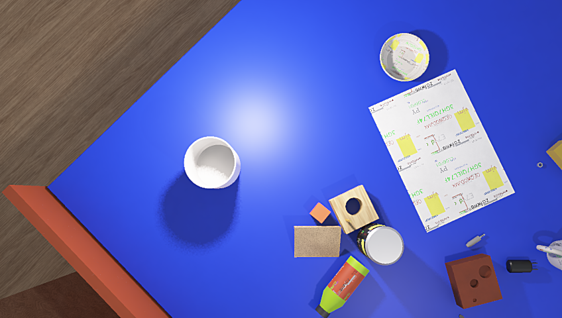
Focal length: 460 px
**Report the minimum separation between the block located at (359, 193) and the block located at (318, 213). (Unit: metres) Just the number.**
0.009

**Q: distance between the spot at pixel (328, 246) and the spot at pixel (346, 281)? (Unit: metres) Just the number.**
0.082

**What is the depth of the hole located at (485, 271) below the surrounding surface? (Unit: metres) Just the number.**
0.008

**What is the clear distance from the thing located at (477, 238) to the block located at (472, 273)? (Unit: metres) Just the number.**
0.020

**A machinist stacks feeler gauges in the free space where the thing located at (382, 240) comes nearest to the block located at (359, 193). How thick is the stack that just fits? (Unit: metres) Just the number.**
0.005

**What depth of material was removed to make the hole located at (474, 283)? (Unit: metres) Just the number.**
0.011

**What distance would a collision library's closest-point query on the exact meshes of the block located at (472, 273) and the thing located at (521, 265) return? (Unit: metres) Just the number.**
0.039

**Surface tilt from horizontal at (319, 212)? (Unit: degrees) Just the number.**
0

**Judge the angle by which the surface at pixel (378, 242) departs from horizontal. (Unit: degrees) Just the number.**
0

